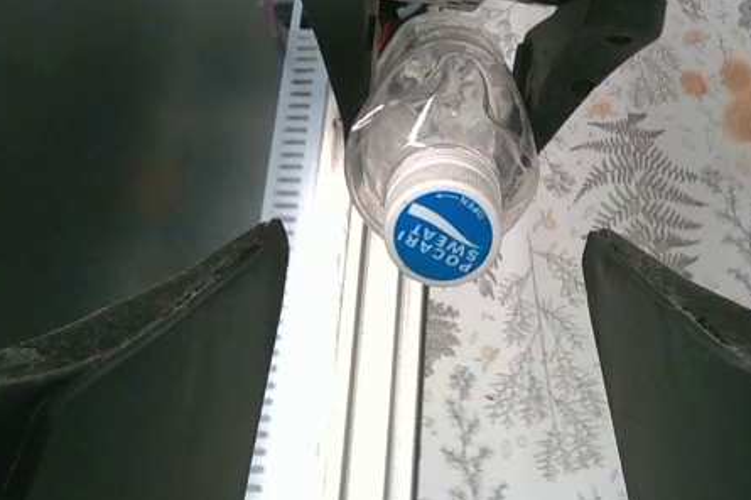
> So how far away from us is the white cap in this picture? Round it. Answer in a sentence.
Measured from the camera, the white cap is 16 centimetres away.
